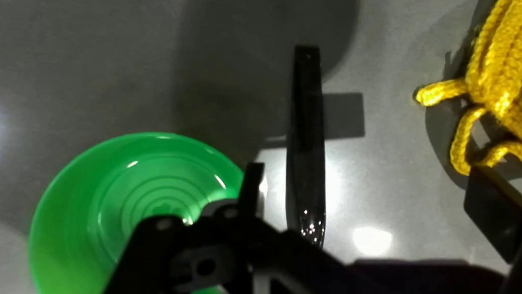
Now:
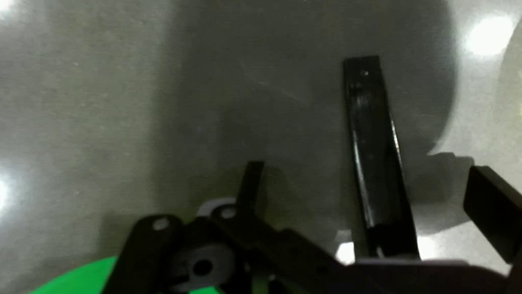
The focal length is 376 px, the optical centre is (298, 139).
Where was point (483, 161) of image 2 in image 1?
[379, 128]
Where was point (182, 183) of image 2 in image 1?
[179, 111]
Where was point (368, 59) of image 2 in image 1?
[312, 49]
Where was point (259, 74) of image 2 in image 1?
[239, 47]
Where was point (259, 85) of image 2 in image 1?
[237, 55]
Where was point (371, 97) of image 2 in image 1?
[310, 73]
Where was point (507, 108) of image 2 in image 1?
[400, 94]
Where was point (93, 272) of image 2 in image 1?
[119, 154]
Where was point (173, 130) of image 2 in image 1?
[178, 75]
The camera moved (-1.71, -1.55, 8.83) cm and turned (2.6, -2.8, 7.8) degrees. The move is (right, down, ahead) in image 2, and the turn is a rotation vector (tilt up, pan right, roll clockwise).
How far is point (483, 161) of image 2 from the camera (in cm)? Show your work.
In image 1: (379, 128)
Lens distortion: small
Corrected for the turn = (379, 128) rotated by (-2.6, 2.8, -7.8) degrees = (397, 133)
Shift in x = 397 - 483 = -86 px
Pixels from centre = 397 - 298 = 99 px
Depth = (focal length * move right - pixels from centre * move ahead) / shift = (376 * (-1.71) - 99 * 8.83) / (-86) = (-642.96 - 874.17) / (-86) = -1517.13 / (-86) = 17.6 cm
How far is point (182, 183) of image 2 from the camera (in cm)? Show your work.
In image 1: (179, 111)
Lens distortion: small
Corrected for the turn = (179, 111) rotated by (-2.6, 2.8, -7.8) degrees = (198, 143)
Shift in y = 143 - 183 = -40 px
Pixels from centre = 143 - 139 = 4 px
Depth = (focal length * move down - pixels from centre * move ahead) / shift = (376 * (-1.55) - 4 * 8.83) / (-40) = (-582.8 - 35.32) / (-40) = -618.12 / (-40) = 15.5 cm
